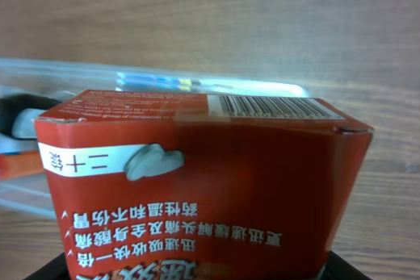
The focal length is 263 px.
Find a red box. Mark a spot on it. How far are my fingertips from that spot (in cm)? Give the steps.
Where the fingertips would meet: pixel (195, 240), depth ~ 9.5 cm
Red box: pixel (199, 194), depth ~ 5.9 cm
Forward = object depth - fingertip depth = 5.9 - 9.5 = -3.6 cm
Right of the fingertips ~ 0.1 cm
Down from the fingertips ~ -2.4 cm
Total distance = sqrt(forward**2 + right**2 + down**2) = sqrt((-3.6)**2 + 0.1**2 + (-2.4)**2) = 4.3 cm
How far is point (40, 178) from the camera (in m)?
0.34
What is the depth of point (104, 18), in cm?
31.6
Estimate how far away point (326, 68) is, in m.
0.26
